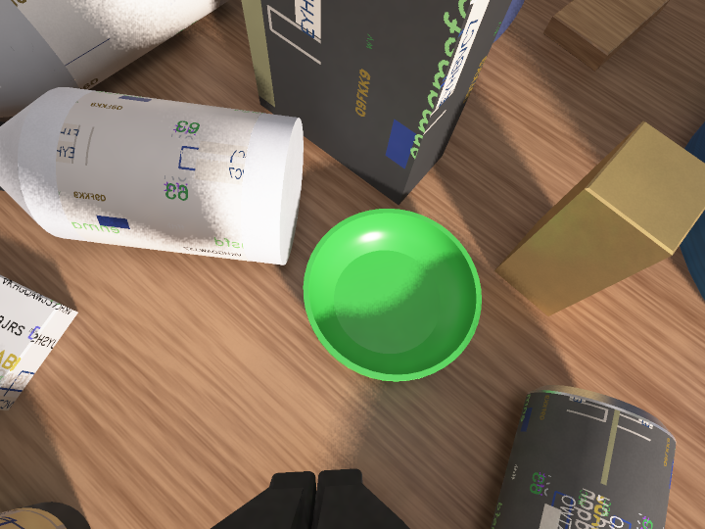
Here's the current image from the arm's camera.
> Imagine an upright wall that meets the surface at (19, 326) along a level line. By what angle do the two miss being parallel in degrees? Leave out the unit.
90
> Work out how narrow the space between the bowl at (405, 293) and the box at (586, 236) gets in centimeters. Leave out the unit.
1.9
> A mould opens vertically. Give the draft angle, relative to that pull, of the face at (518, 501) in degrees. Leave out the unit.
19
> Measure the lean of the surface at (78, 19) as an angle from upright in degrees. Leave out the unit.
32
